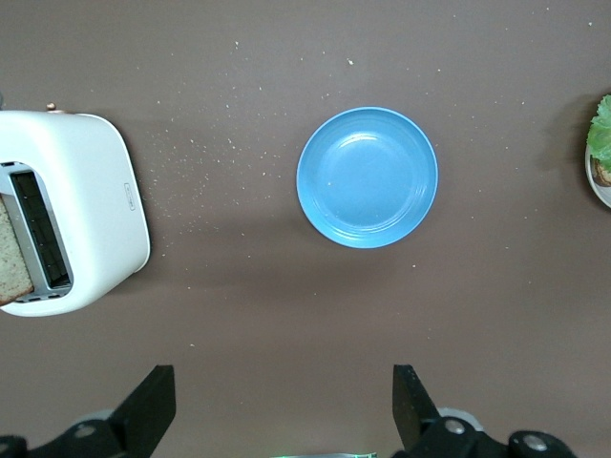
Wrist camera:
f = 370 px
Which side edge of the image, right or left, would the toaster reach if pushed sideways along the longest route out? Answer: right
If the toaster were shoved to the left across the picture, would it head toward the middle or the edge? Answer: the edge
